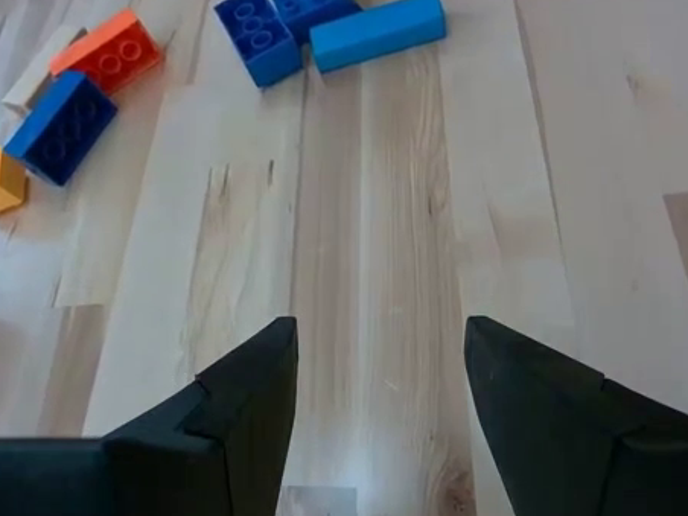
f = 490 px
How far does point (495, 474) sit from point (25, 434)? (Unit: mm) Leave out the unit. 215
What's the z-distance of point (25, 434) from the camera? (Unit: mm) Leave out the unit. 232
distance camera point (210, 35)
(Unit: mm) Leave out the unit. 331
From where the camera stands, is point (466, 61) or point (335, 355) closer? point (335, 355)
Quick sanity check: point (510, 490) more than 200 mm out from the camera? Write 1 for yes and 0 for no. 0
Distance from camera to point (495, 474): does it exceed 80 mm? Write 1 for yes and 0 for no. 1
